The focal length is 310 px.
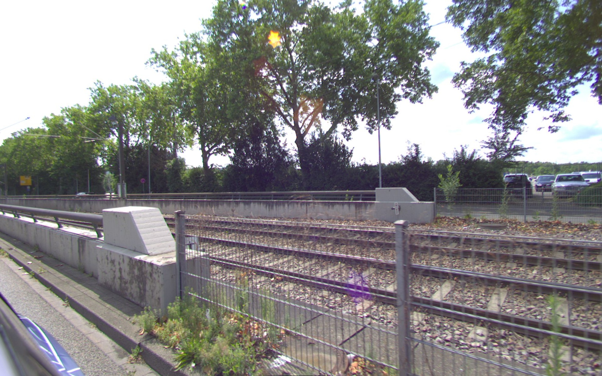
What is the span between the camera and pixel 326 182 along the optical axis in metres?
25.2

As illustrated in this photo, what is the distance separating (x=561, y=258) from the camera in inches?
248

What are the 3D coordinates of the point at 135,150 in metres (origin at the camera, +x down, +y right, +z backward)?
(-5.35, -24.27, -47.25)

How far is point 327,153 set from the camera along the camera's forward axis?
25.5 meters

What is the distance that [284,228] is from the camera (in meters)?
12.8

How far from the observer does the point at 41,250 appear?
6.89 metres

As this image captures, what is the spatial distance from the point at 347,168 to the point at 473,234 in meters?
17.6

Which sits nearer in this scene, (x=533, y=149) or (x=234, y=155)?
(x=533, y=149)

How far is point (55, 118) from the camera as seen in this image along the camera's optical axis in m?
62.8

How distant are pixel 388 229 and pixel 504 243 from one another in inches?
155

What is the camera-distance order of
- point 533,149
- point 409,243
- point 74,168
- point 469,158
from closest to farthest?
point 409,243, point 533,149, point 469,158, point 74,168

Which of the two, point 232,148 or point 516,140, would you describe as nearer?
point 516,140

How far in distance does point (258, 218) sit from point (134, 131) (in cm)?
3618

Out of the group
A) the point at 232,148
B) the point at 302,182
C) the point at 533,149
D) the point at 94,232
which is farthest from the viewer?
the point at 232,148

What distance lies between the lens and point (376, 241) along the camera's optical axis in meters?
9.08

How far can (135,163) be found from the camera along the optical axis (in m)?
46.7

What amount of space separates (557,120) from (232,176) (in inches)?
1018

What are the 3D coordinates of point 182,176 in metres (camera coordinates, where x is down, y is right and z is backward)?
(-1.29, -13.97, -38.51)

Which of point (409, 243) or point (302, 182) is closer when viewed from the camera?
point (409, 243)

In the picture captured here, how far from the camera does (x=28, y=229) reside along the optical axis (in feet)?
25.8

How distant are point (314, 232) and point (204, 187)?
27518mm

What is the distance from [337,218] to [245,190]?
20601 millimetres

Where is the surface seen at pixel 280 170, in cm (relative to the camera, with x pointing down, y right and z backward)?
(-150, -152, -2946)
